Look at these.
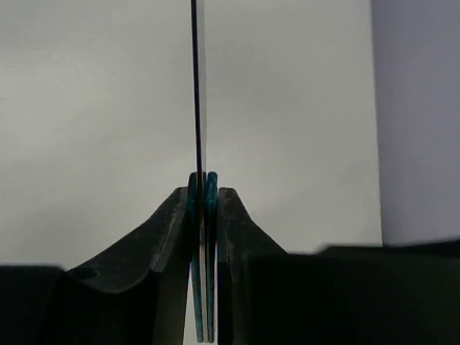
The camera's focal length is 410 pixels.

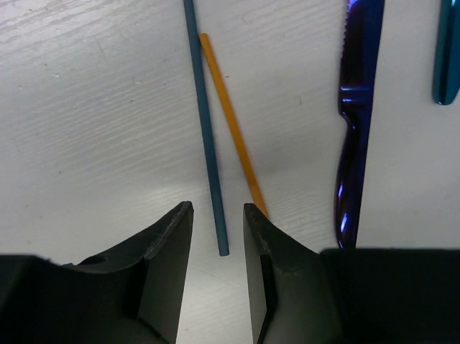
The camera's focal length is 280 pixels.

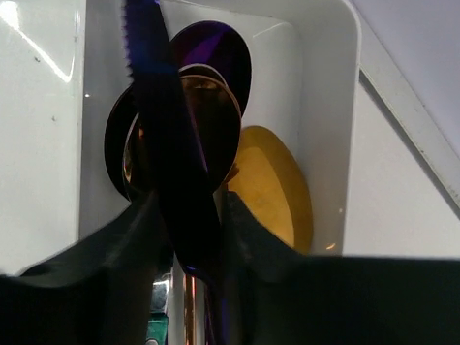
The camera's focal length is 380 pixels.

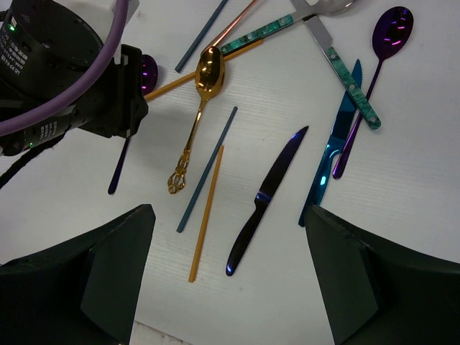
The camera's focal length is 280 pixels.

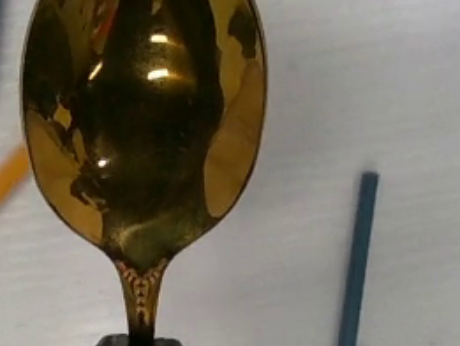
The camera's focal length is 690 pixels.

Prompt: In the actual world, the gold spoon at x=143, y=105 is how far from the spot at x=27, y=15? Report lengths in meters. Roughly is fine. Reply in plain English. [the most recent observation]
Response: The distance is about 0.07 m.

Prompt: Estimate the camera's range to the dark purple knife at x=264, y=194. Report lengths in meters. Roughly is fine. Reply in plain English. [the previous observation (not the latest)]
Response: I'd estimate 0.36 m.

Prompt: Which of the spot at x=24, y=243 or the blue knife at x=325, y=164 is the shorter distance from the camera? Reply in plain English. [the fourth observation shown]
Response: The blue knife at x=325, y=164 is in front.

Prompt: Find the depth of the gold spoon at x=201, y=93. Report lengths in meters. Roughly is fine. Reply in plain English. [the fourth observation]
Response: The camera is 0.38 m from the gold spoon at x=201, y=93.

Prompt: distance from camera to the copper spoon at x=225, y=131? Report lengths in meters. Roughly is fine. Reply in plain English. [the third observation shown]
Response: Looks like 0.14 m.

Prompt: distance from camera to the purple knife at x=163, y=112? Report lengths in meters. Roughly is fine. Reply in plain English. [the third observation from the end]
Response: Approximately 0.12 m.

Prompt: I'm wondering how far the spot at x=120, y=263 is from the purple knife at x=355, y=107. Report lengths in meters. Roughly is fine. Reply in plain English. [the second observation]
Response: Around 0.14 m.

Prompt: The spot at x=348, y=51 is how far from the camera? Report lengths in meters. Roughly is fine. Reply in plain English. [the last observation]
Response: I'd say 0.18 m.

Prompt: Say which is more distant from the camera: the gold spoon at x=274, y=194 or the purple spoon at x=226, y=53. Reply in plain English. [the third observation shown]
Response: The gold spoon is the farther one.

